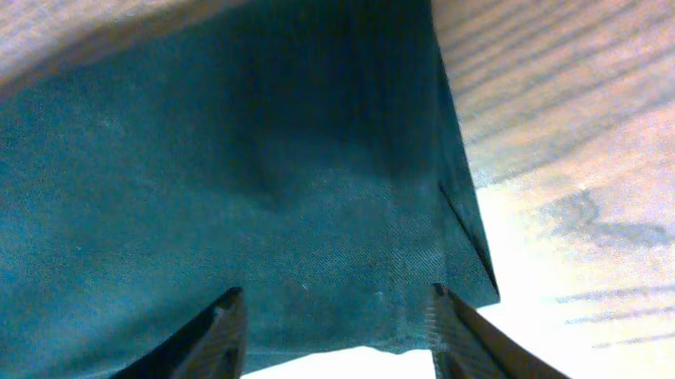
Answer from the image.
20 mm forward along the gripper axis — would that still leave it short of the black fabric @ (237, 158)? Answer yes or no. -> yes
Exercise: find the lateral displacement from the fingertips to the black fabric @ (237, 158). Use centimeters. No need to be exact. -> left by 3
